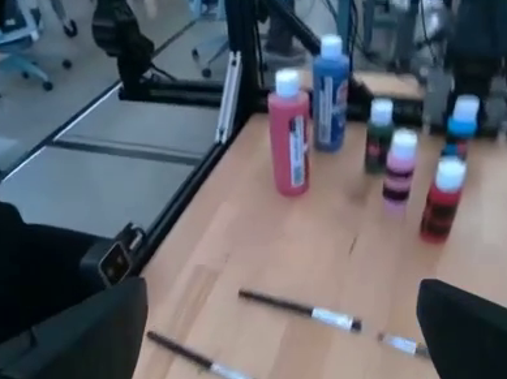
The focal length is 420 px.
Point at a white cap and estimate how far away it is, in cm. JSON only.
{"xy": [450, 176], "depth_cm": 43.9}
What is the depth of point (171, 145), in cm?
229.3
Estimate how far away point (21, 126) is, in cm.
264.1
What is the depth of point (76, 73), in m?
3.206
